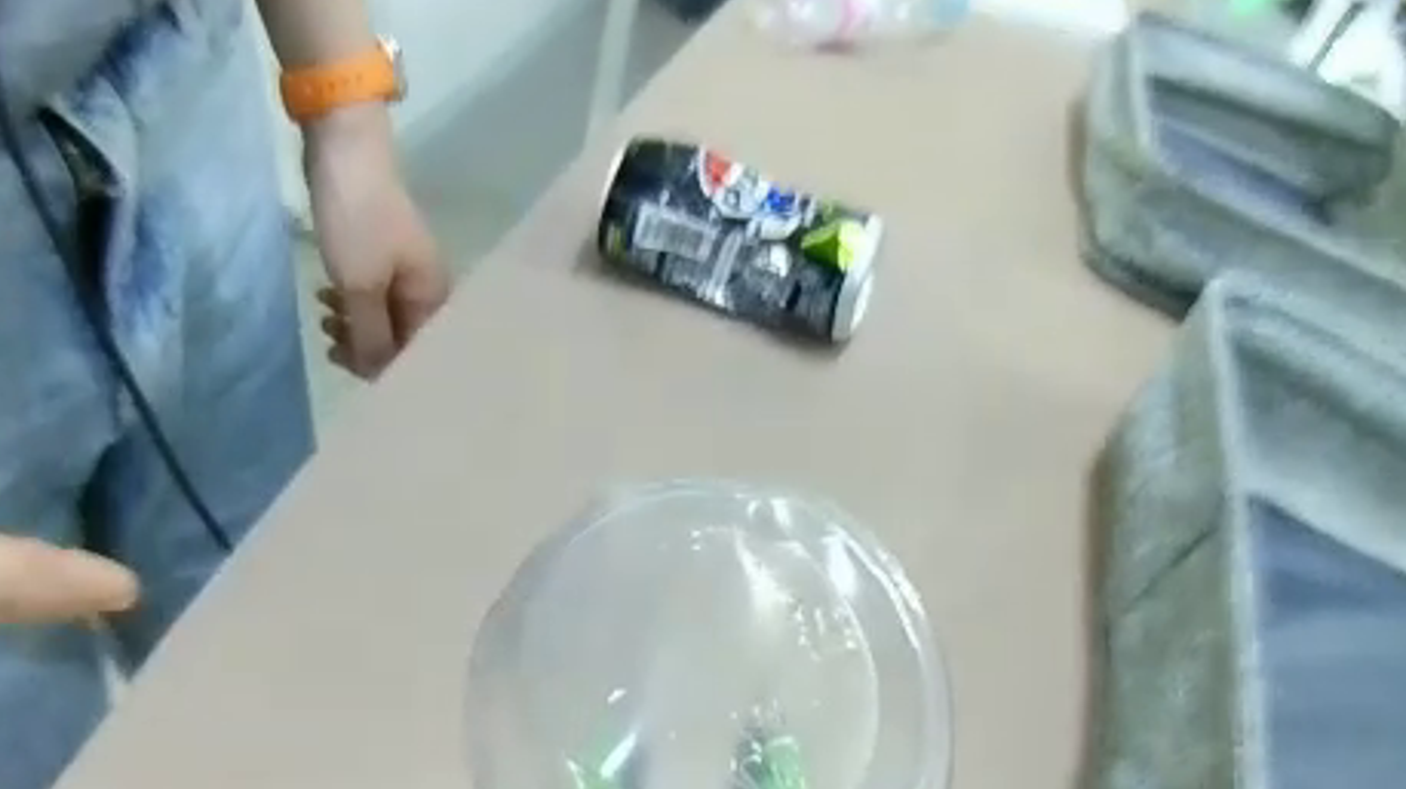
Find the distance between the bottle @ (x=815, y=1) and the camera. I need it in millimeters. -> Approximately 629 millimeters
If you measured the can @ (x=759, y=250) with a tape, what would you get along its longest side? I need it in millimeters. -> Approximately 111 millimeters
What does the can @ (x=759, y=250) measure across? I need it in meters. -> Approximately 0.056 meters
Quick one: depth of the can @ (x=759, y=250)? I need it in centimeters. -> Approximately 42.6 centimeters
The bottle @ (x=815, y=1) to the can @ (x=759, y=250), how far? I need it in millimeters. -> Approximately 306 millimeters
